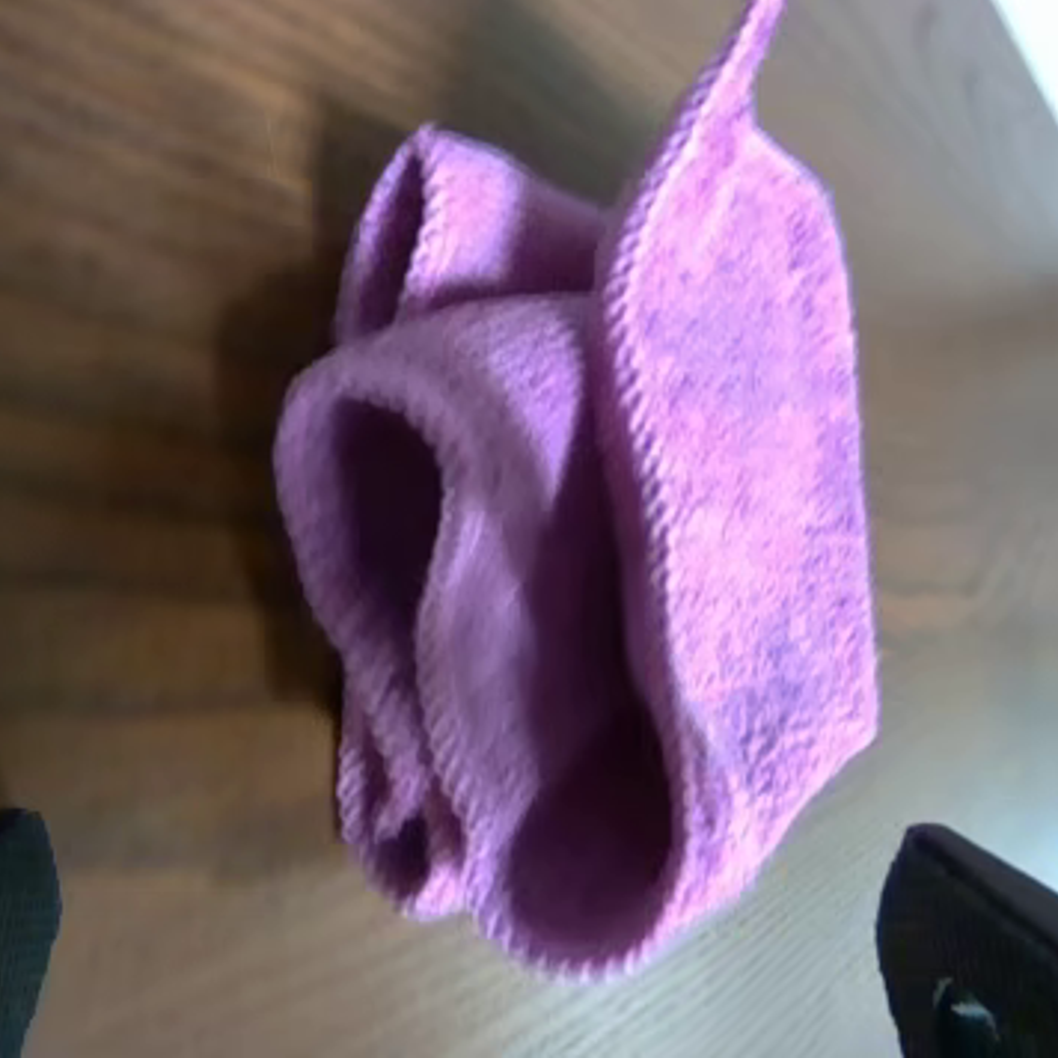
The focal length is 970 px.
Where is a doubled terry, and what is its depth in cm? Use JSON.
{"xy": [569, 491], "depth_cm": 11.9}
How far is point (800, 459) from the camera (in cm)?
18.4
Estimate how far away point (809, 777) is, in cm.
16.9
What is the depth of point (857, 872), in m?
0.304
